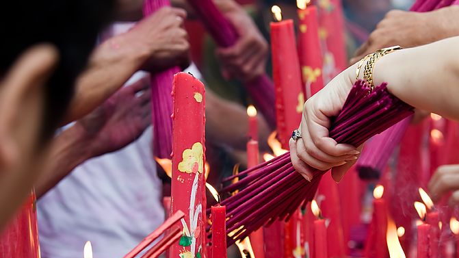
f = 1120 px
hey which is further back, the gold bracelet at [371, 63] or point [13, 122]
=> That would be the gold bracelet at [371, 63].
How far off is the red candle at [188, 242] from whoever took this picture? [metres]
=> Somewhere near 1.289 m.
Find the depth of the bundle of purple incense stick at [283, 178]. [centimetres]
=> The bundle of purple incense stick at [283, 178] sits about 144.9 cm away.
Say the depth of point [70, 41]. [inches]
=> Somewhere near 37.5 in.
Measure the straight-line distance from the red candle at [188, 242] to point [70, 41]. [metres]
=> 0.385 m or so.
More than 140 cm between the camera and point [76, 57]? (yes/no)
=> no
